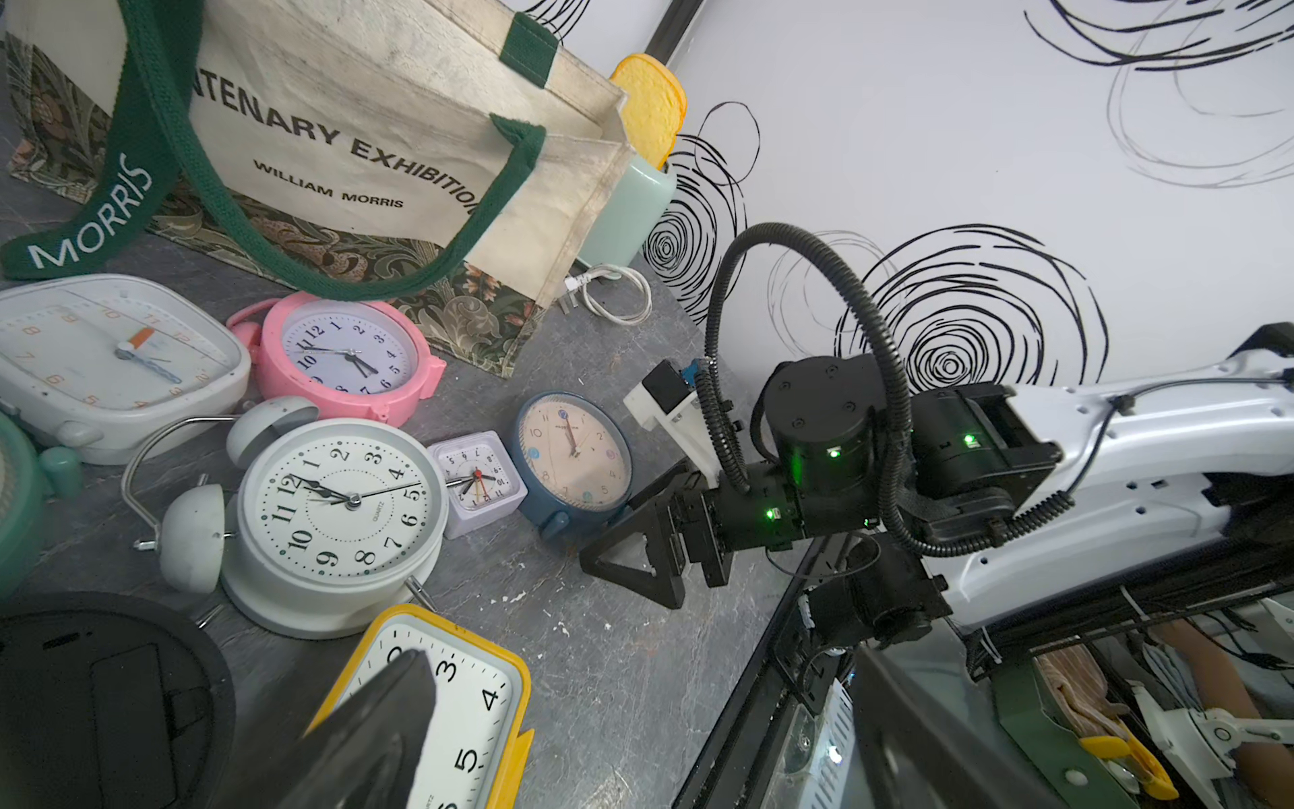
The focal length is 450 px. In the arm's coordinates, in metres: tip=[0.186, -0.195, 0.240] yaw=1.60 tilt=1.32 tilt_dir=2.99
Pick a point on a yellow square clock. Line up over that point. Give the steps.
Yellow square clock: at (478, 745)
Where the gripper would land: (373, 804)
Error right in the picture ≈ 0.040 m
Error up in the picture ≈ 0.024 m
Picture right, in the arm's axes = (cos(yaw), sin(yaw)) = (cos(1.60), sin(1.60)) = (-0.029, 1.000)
Picture up, in the arm's axes = (-sin(yaw), cos(yaw)) = (-1.000, -0.029)
Move = error right × picture right + error up × picture up = 0.040 × (-0.029, 1.000) + 0.024 × (-1.000, -0.029) = (-0.025, 0.039) m
Goal = tip + move = (0.186, -0.195) + (-0.025, 0.039) = (0.161, -0.156) m
Distance to move = √((-0.025)² + 0.039²) = 0.046 m
Lined up to begin with (within 0.02 m)? 0.046 ≥ 0.02, so no
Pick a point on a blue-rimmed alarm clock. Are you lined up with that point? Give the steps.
Blue-rimmed alarm clock: at (568, 445)
Where the gripper would land: (373, 804)
Error right in the picture ≈ 0.066 m
Error up in the picture ≈ 0.239 m
Picture right, in the arm's axes = (cos(yaw), sin(yaw)) = (cos(1.60), sin(1.60)) = (-0.029, 1.000)
Picture up, in the arm's axes = (-sin(yaw), cos(yaw)) = (-1.000, -0.029)
Move = error right × picture right + error up × picture up = 0.066 × (-0.029, 1.000) + 0.239 × (-1.000, -0.029) = (-0.241, 0.059) m
Goal = tip + move = (0.186, -0.195) + (-0.241, 0.059) = (-0.055, -0.136) m
Distance to move = √((-0.241)² + 0.059²) = 0.248 m
Lined up (within 0.02 m)? 0.248 ≥ 0.02, so no
